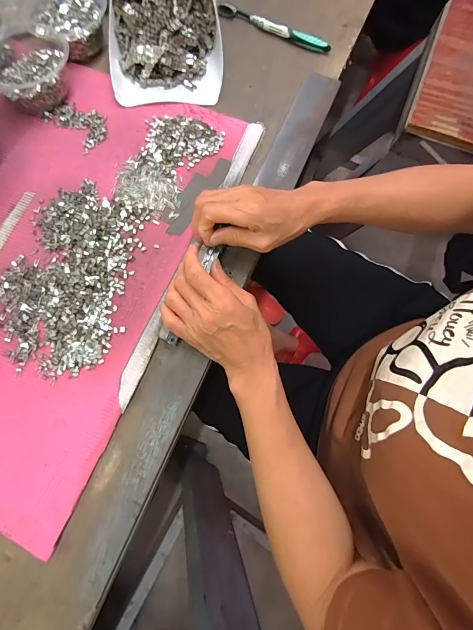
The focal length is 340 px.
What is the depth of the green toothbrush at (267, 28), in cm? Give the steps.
Edge pixels: (218, 8), (330, 50)
True size across the line of sight ≈ 18.2 cm
Size in the image = √((330 − 218)² + (50 − 8)²) = 120 px
Distance = focal length × true size / size in the image = 340 × 18.2 / 120 = 51.6 cm
